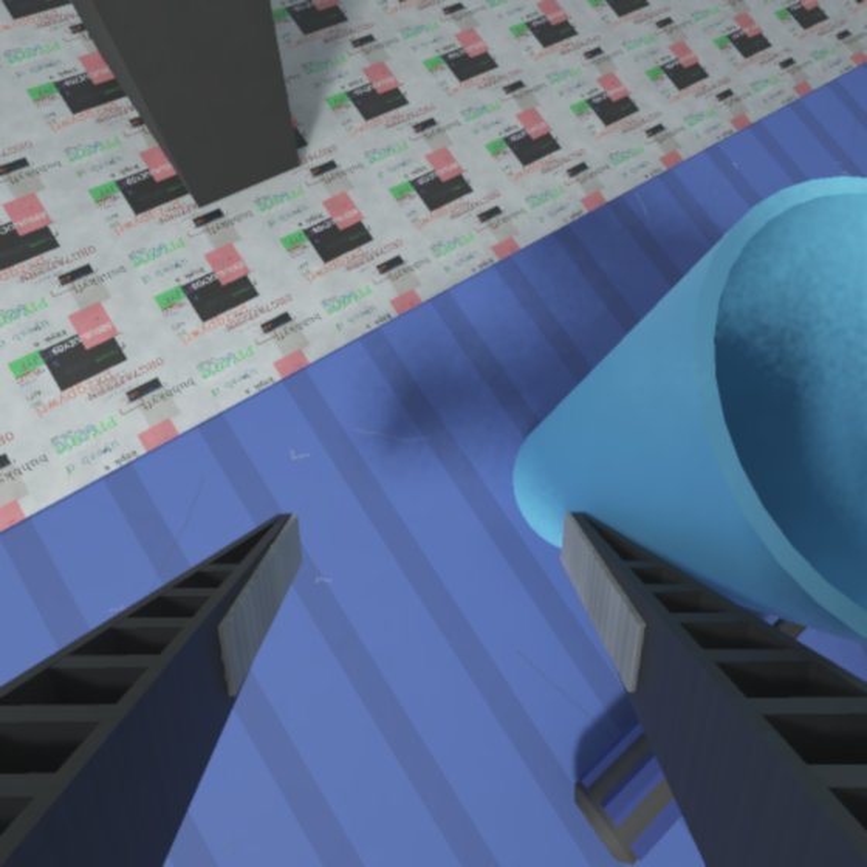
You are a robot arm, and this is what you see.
The approach depth from the fingertips to the cup is about 20 mm.
In the pointing direction, the distance still to close between the jaws and pixel <299, 503> is 48 mm.
Horizontally, the cup is offset from the gripper to the right.
Depth aside, aligning with pixel <395, 355> needs a move of 13 mm to the left and 33 mm up.
Aligning the TCP with pixel <299, 503> requires a shift to the left.
